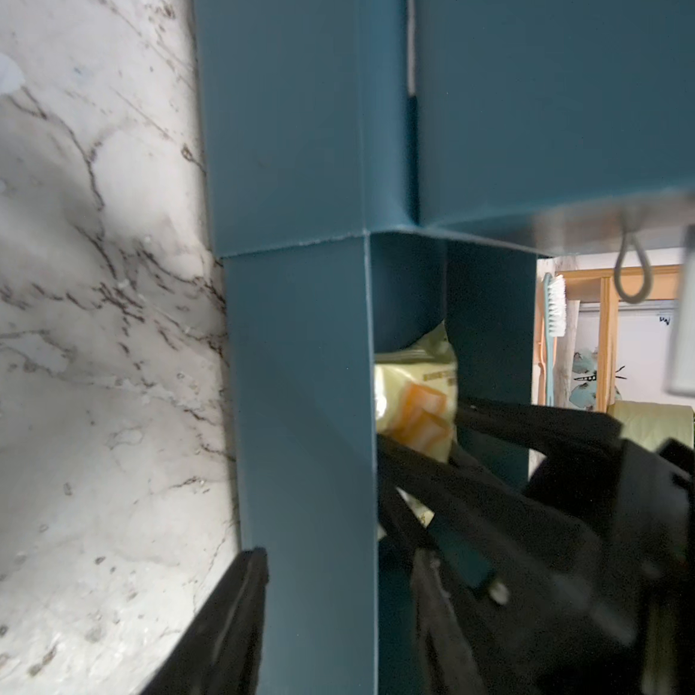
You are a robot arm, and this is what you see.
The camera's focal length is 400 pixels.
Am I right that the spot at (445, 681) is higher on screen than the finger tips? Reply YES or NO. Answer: NO
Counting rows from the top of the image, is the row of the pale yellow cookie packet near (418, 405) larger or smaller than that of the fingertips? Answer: smaller
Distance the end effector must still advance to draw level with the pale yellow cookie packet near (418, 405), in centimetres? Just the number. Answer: 6.7
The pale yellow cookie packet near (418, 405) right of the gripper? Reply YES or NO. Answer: YES
